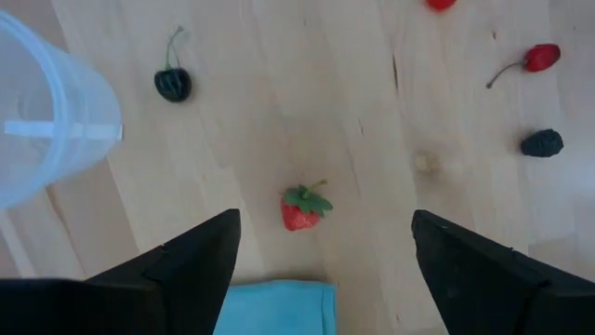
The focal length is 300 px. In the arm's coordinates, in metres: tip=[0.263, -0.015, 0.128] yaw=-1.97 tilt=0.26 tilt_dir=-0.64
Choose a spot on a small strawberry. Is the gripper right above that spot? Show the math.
Small strawberry: at (304, 206)
Spot straight below the gripper: (302, 179)
Offset right in the picture ≈ 0.000 m
Offset up in the picture ≈ -0.017 m
Picture right, in the arm's axes = (cos(yaw), sin(yaw)) = (cos(-1.97), sin(-1.97)) = (-0.389, -0.921)
Picture up, in the arm's axes = (-sin(yaw), cos(yaw)) = (0.921, -0.389)
Move = offset right × picture right + offset up × picture up = 0.000 × (-0.389, -0.921) + (-0.017) × (0.921, -0.389) = (-0.016, 0.007) m
Target = tip + move = (0.263, -0.015) + (-0.016, 0.007) = (0.247, -0.008) m
Length of the move = √((-0.016)² + 0.007²) = 0.017 m
Lined up (within 0.02 m)? 0.017 < 0.02, so yes
